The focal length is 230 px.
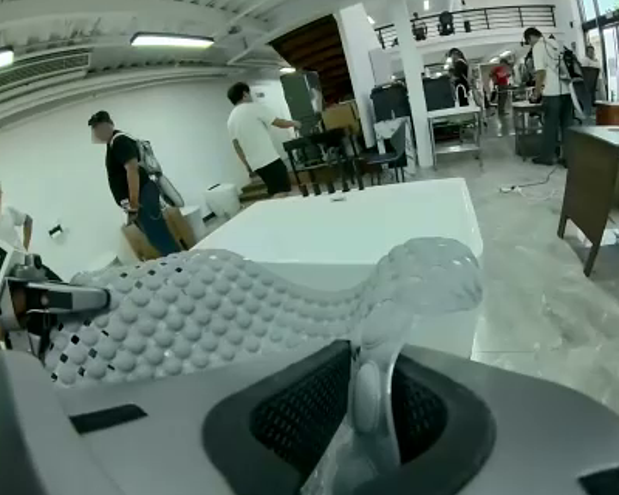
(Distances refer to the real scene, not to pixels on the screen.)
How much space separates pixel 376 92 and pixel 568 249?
3250 millimetres

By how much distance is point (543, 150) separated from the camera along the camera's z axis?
1.790m

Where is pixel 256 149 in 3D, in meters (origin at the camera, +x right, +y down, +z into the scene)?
(-0.540, -0.934, 2.156)

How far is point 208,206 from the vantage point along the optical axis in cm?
409.7

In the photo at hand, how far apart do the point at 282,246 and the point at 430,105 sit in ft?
10.353

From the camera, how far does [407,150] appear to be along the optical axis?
2639 millimetres

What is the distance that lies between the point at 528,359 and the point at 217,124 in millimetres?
5165

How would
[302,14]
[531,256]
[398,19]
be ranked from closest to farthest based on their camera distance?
[531,256] → [398,19] → [302,14]

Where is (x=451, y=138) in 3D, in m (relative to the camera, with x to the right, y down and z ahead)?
(2.175, -1.706, 2.950)

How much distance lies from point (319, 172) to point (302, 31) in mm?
2574

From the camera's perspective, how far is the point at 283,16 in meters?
2.601

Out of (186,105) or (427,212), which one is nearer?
(427,212)

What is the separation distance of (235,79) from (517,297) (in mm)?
5700

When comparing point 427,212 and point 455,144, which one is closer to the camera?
point 427,212

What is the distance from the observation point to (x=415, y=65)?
2.318 metres

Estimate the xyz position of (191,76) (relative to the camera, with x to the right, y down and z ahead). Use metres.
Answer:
(-2.185, -2.839, 3.324)

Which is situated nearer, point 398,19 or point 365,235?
point 365,235

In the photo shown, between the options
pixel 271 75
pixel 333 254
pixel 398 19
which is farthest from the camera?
pixel 271 75

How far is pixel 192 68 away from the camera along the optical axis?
311.9cm

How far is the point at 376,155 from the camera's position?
2.794 meters

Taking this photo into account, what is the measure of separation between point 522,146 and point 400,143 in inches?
75.17

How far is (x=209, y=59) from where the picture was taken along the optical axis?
11.169ft

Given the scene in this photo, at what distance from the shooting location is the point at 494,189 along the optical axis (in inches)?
73.02
